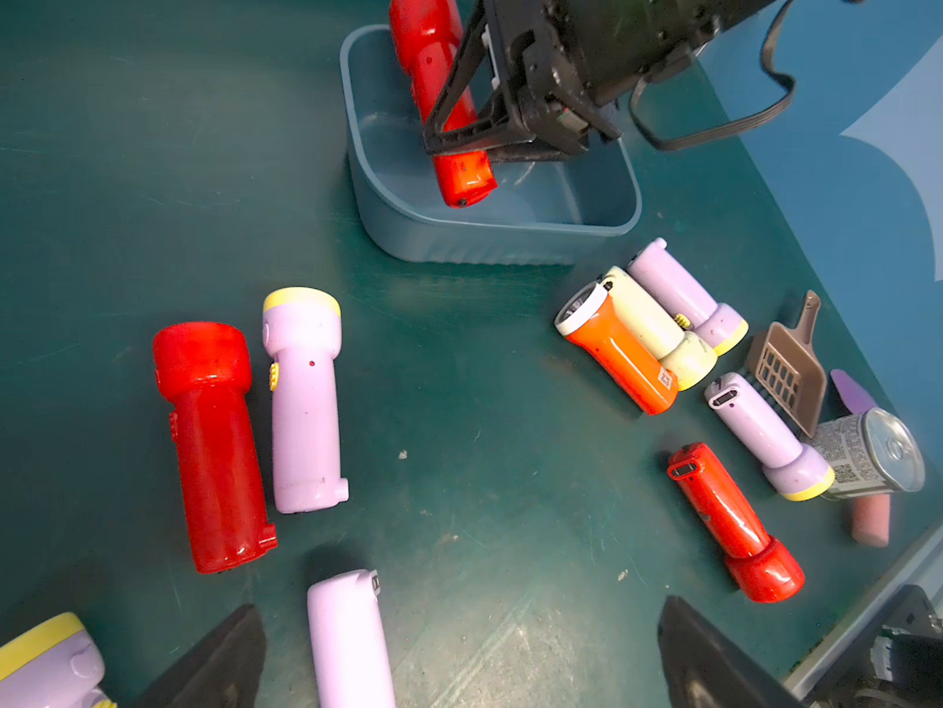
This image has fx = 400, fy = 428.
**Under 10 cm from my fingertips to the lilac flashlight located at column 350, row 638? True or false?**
false

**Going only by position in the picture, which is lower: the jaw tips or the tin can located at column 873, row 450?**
the jaw tips

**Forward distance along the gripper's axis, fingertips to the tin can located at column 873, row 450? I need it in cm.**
21.3 cm

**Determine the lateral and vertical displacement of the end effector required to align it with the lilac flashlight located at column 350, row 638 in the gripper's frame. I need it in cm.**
5.4 cm to the left; 11.0 cm down

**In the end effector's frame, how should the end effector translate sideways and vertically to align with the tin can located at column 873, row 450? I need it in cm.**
35.9 cm to the right; 12.5 cm down

